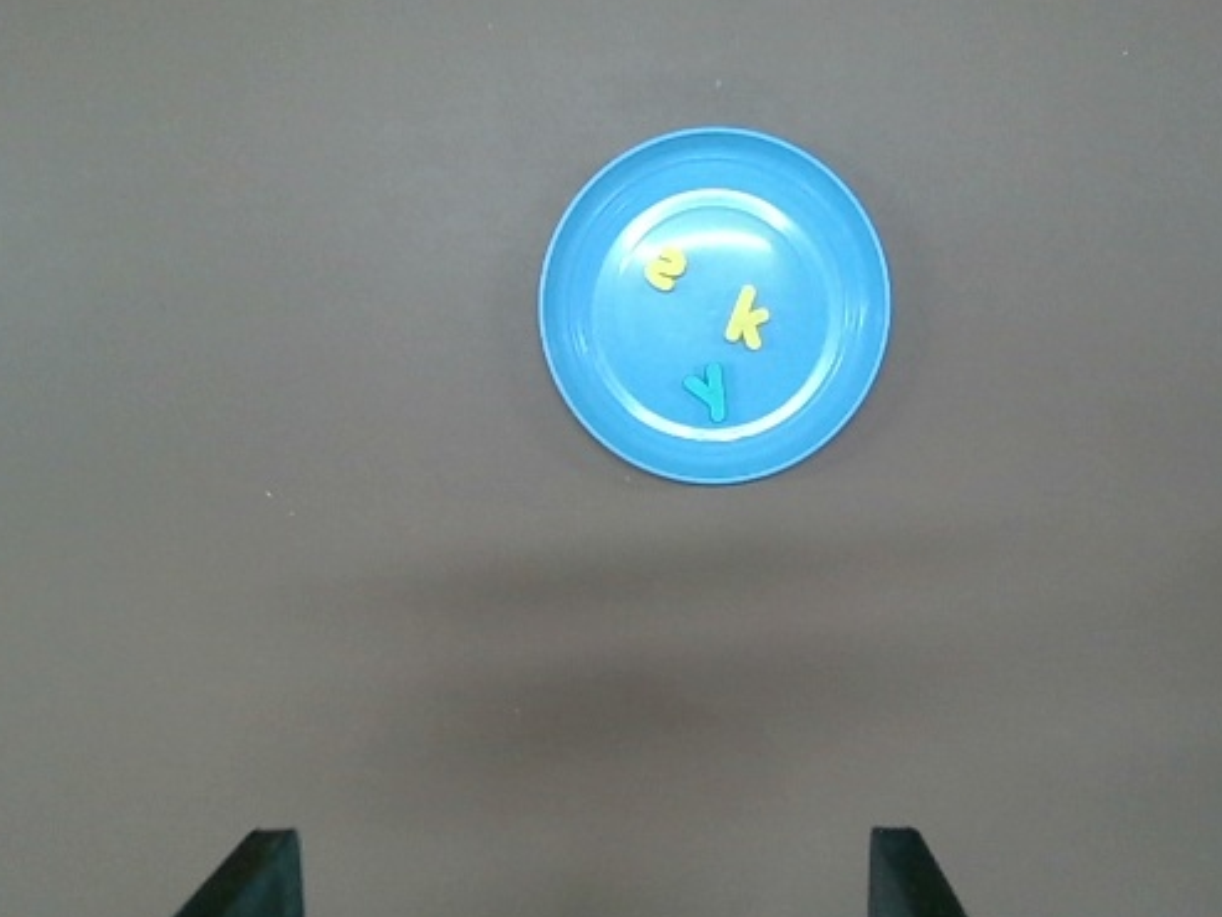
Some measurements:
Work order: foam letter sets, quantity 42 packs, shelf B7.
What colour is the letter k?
The letter k is yellow.
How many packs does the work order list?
42 packs
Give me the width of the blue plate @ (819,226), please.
Just about 199 mm.
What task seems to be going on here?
The robot seems to be placing small letters on a plate or picking them off it.
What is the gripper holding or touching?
Nothing, it looks empty.
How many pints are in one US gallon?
There are 8 pints in one US gallon.
